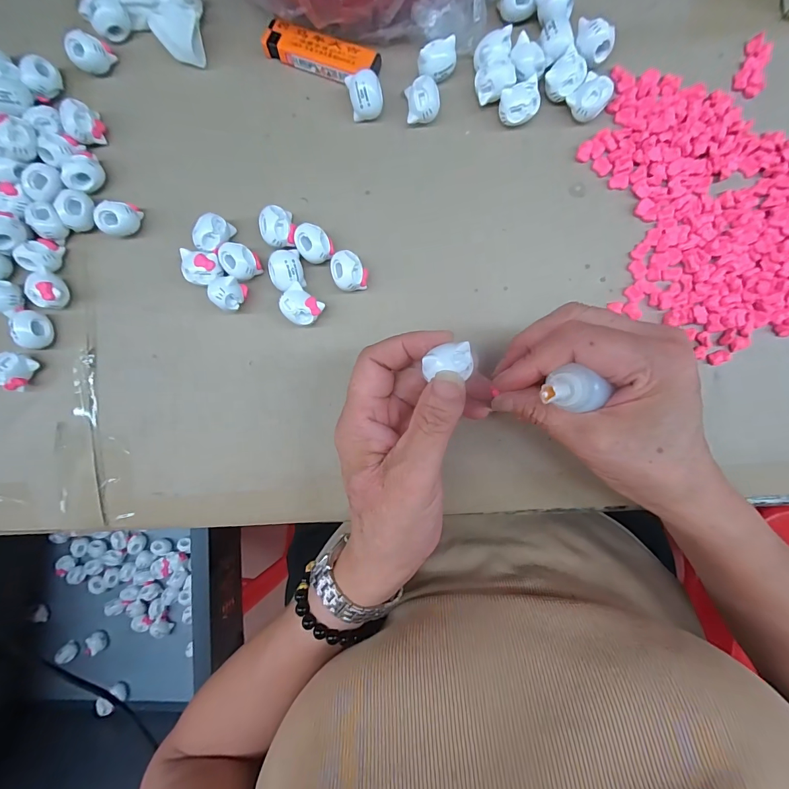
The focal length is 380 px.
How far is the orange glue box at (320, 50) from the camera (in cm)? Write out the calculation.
Endpoints: (262, 36), (378, 73)
Physical span ~ 8.4 cm
Apparent span = sqrt((378 - 262)**2 + (73 - 36)**2) = 122 px
Depth = focal length * physical span / apparent span = 380 * 8.4 / 122 = 26.2 cm
